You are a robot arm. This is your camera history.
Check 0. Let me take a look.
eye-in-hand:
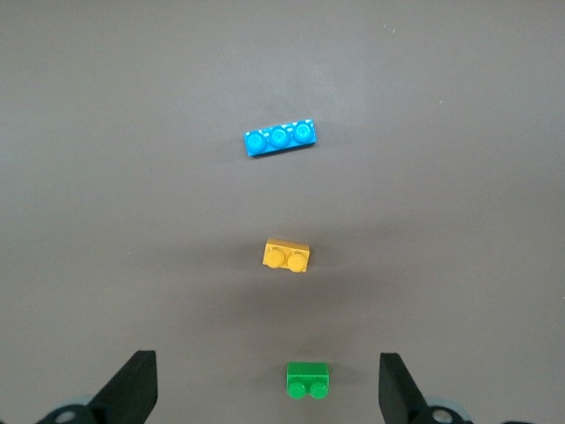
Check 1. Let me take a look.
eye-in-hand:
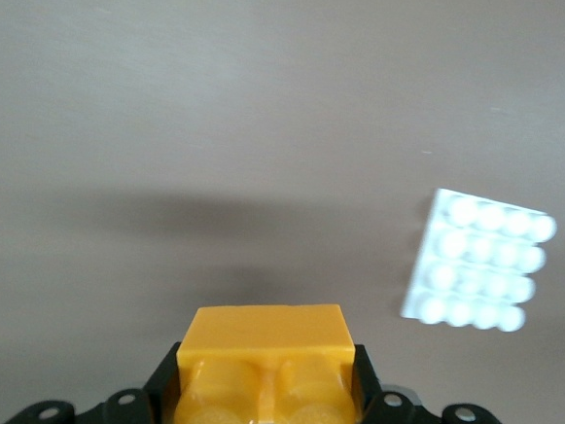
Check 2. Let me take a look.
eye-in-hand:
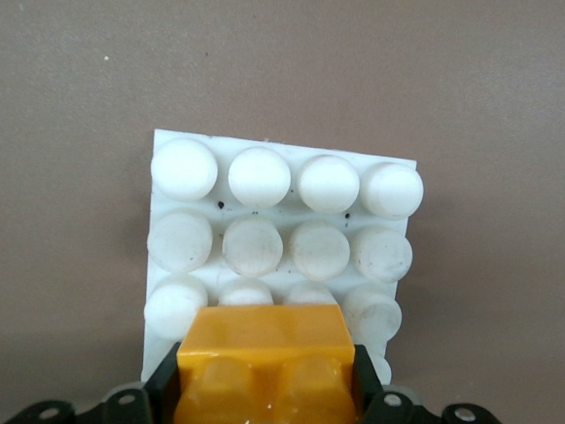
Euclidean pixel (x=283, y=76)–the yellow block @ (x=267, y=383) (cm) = 13
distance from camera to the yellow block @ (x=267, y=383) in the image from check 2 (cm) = 13
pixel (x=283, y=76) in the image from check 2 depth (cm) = 18
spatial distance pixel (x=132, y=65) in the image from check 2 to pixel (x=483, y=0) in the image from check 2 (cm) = 17
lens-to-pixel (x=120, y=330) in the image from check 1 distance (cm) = 30
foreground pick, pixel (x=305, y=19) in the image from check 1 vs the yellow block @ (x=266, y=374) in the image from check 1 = yellow block @ (x=266, y=374) in the image from check 1
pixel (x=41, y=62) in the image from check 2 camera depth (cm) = 17
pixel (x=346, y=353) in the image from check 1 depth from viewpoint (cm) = 13
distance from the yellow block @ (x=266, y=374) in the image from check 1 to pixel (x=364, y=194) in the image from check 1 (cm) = 22
